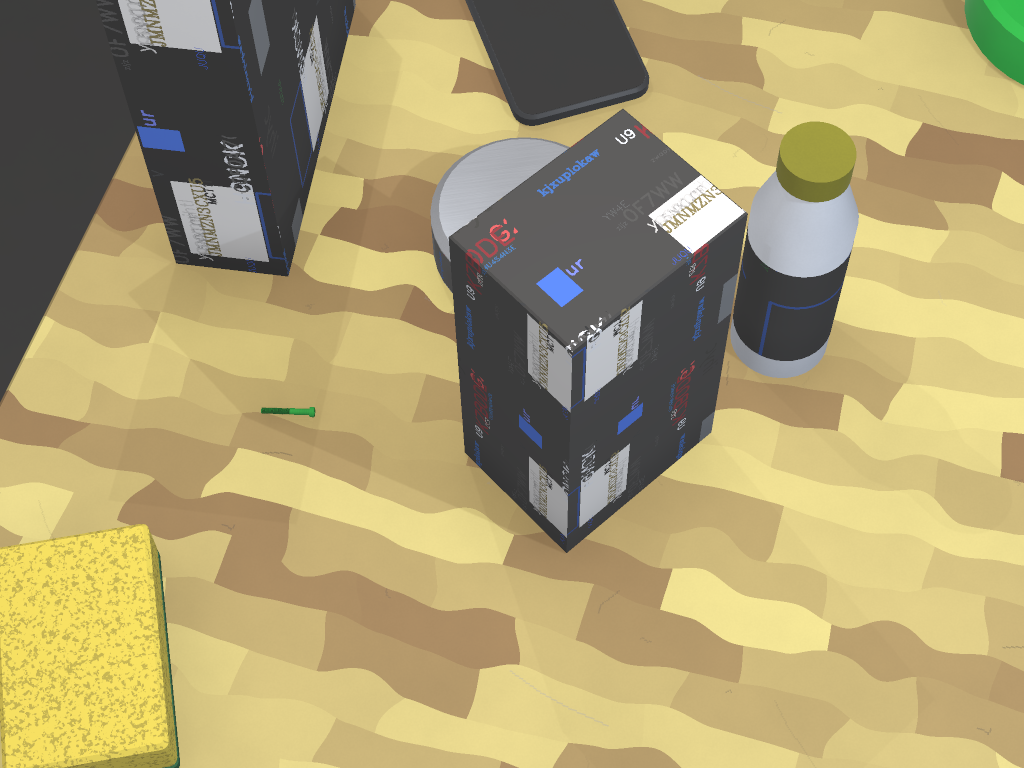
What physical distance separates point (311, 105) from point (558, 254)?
0.246m

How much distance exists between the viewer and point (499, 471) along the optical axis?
31.19 inches

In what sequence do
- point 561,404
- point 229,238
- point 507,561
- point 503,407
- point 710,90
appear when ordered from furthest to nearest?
point 710,90, point 229,238, point 507,561, point 503,407, point 561,404

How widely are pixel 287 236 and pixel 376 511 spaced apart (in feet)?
0.458

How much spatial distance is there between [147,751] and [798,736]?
259mm

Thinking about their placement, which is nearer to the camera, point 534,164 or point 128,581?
point 128,581

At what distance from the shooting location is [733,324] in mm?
831

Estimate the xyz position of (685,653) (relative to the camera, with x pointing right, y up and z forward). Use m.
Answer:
(0.072, -0.112, 0.767)

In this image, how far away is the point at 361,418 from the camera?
2.706ft

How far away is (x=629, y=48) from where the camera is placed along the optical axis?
0.919m

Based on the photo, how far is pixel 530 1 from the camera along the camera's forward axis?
936 mm

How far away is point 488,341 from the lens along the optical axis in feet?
2.312

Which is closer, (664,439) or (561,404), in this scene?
(561,404)

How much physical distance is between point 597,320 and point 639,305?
1.9 cm

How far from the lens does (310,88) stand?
861 millimetres

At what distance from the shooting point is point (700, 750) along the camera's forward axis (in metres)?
0.746

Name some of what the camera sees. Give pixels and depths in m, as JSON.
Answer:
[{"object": "bottle", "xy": [796, 253], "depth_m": 0.749}]

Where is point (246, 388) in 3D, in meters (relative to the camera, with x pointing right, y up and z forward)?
(-0.120, -0.002, 0.833)
